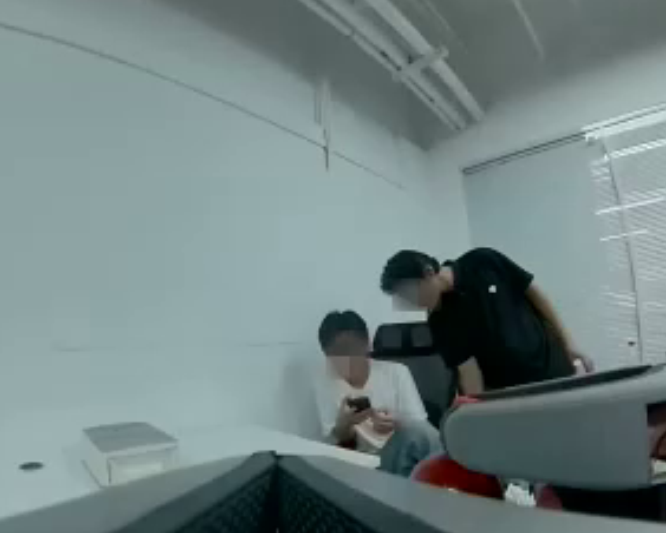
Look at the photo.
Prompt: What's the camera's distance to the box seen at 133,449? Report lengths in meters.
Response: 0.685 meters.

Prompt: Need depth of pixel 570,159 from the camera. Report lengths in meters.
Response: 2.507 meters.

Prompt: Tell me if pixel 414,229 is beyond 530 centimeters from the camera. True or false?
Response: False.

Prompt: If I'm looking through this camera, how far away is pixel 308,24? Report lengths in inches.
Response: 90.1 inches.

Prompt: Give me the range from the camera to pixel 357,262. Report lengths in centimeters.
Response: 211.9 centimeters.

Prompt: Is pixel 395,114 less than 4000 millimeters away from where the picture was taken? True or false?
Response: True.

